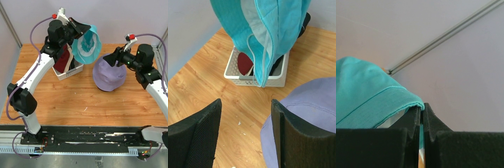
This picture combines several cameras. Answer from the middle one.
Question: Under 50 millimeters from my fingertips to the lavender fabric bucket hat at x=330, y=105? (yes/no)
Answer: no

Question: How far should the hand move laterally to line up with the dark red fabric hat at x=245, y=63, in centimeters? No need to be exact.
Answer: left 2 centimeters

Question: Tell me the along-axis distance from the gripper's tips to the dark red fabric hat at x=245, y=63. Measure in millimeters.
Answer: ~327 millimeters

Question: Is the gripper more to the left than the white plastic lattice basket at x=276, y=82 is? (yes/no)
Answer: yes

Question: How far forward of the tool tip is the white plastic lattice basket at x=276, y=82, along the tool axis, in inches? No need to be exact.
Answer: ~9 inches

